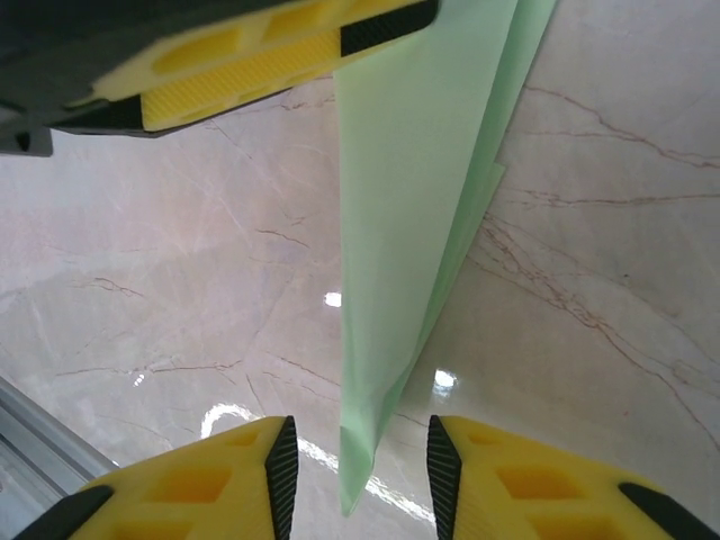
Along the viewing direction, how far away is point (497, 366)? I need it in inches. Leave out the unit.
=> 3.9
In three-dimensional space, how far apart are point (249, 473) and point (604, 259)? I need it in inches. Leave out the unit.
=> 2.9
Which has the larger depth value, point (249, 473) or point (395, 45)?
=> point (395, 45)
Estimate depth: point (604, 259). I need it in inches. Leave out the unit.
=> 3.3
